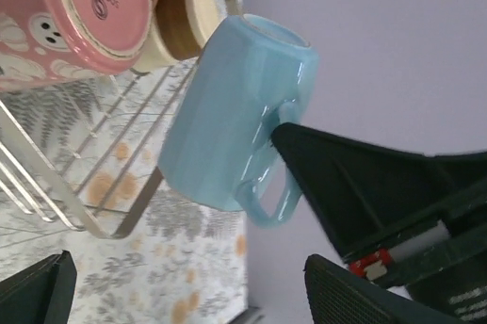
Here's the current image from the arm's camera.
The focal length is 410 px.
Input: Is the light blue mug at column 250, row 89 leftwards compared to the claw? (yes/no)
Output: no
Input: How far does the TCP still need to travel forward to reach the level of the patterned pink mug at column 44, row 31?
Output: ~4.2 in
Input: If I'm looking through this camera, how far away is the light blue mug at column 250, row 89?
Output: ~9.1 in
